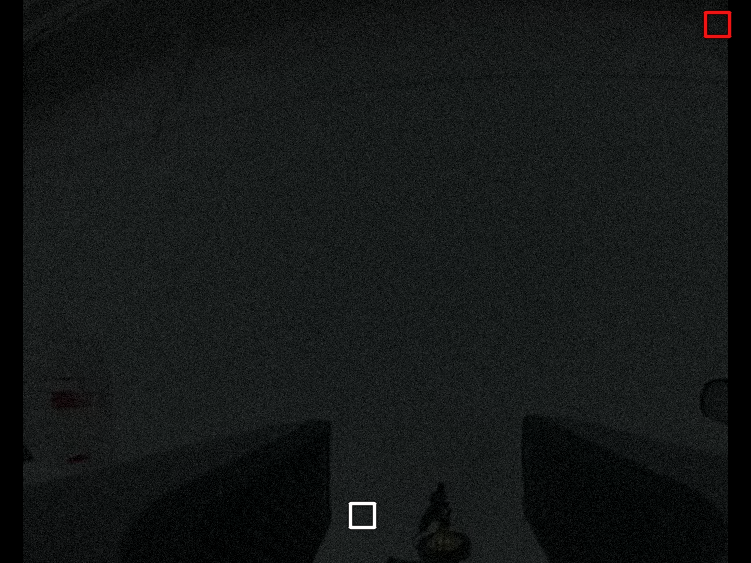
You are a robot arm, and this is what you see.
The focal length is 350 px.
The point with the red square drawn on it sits 91 centimetres from the camera.
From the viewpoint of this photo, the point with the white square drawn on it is 88 centimetres away.
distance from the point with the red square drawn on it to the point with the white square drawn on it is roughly 249 centimetres
